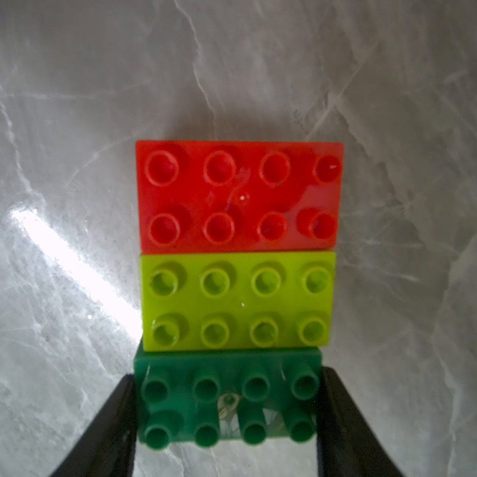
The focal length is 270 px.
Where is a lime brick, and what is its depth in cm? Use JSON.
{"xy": [216, 300], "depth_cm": 8.7}
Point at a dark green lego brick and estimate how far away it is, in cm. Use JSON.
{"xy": [211, 396], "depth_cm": 8.6}
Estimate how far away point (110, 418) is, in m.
0.074
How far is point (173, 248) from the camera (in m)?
0.083
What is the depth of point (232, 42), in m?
0.109
